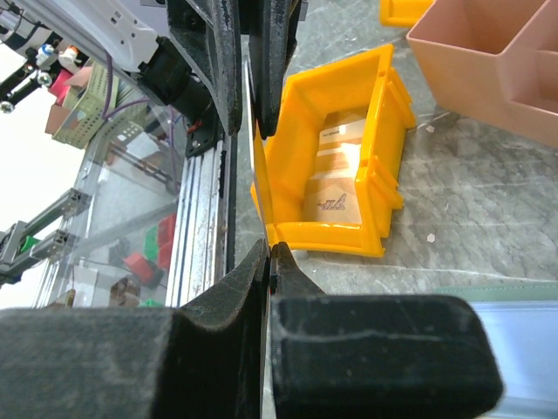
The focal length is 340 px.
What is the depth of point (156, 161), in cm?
72.7
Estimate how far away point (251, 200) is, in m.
0.447
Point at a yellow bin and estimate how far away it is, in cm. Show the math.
Location: (363, 80)
Edge pixels: (322, 249), (341, 60)
Size in pixels = √((341 − 322)² + (249 − 60)²) = 190 px
Physical size ≈ 18.1 cm
Distance from the camera = focal length × physical size ÷ size in pixels = 340 × 18.1 ÷ 190 = 32.4 cm
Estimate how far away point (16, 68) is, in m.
1.354
